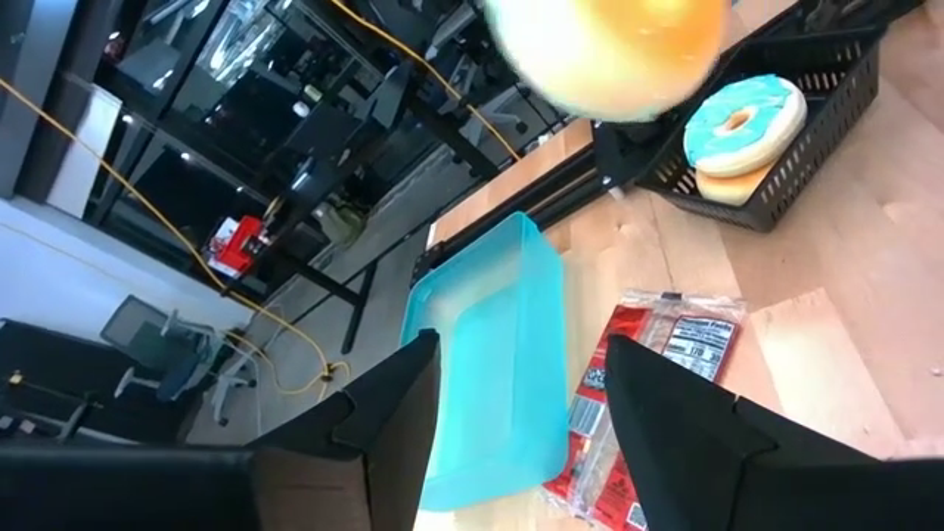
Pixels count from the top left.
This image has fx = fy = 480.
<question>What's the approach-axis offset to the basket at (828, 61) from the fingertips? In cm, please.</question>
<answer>29.0 centimeters more.</answer>
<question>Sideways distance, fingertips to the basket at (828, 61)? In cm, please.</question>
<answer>Probably 25.2 centimeters right.</answer>
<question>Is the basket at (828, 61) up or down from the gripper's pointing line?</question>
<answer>You'd move up.</answer>
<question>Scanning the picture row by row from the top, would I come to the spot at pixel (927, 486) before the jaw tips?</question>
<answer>No.</answer>
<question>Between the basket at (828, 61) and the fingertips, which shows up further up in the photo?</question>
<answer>In the photo, the basket at (828, 61) appears further up.</answer>
